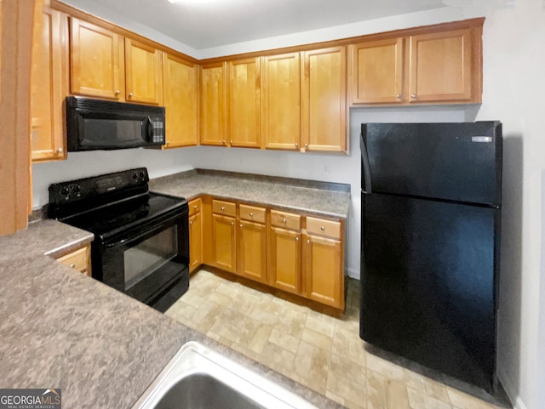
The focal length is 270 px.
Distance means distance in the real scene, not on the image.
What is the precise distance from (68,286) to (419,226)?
72.5 inches

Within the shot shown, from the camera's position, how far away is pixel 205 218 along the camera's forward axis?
2893 millimetres

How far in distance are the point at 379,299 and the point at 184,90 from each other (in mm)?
2685

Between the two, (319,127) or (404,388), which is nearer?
(404,388)

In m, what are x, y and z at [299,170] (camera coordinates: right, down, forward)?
(0.30, -0.38, 2.99)

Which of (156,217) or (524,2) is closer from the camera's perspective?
(524,2)

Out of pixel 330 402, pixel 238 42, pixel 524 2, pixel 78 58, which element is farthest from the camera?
pixel 238 42

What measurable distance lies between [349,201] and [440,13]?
173cm

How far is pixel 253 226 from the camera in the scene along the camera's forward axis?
8.59ft

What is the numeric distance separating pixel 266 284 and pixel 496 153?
6.71ft

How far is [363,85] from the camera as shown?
2252 mm

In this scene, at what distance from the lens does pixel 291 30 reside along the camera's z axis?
272 centimetres

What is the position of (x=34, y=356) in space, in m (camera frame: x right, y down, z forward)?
(-0.63, 0.40, 0.71)

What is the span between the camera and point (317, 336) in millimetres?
2141

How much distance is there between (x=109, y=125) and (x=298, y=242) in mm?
1770

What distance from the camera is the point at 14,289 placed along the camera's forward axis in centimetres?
104

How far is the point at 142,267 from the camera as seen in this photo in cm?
214

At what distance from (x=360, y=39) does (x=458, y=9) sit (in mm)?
809

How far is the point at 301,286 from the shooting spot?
2471 millimetres

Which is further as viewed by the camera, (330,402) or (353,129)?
(353,129)

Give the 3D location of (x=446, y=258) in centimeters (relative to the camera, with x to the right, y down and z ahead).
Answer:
(106, 33, 163)

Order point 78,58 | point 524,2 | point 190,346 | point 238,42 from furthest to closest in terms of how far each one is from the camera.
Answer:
point 238,42
point 78,58
point 524,2
point 190,346

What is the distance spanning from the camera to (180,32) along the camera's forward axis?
282 cm
